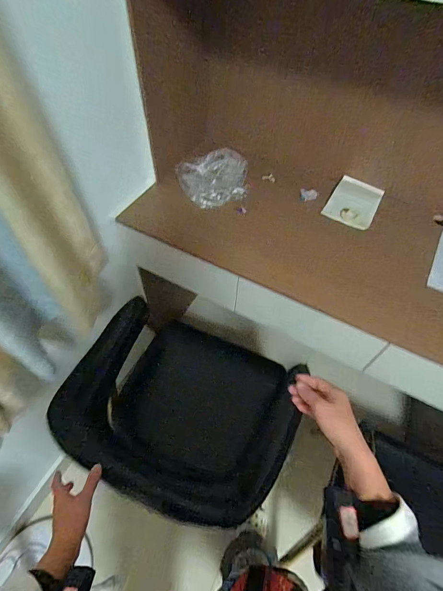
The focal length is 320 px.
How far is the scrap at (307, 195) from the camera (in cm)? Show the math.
Opposite edges: (299, 195), (318, 195)
Physical span ≈ 5.5 cm
Span in the image = 318 − 299 = 19 px
Depth = focal length × physical span / span in the image = 320 × 5.5 / 19 = 92.6 cm
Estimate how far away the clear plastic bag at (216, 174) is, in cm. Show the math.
Opposite edges: (180, 186), (247, 164)
Physical span ≈ 21.3 cm
Span in the image = √((247 − 180)² + (186 − 164)²) = 71 px
Depth = focal length × physical span / span in the image = 320 × 21.3 / 71 = 96.0 cm
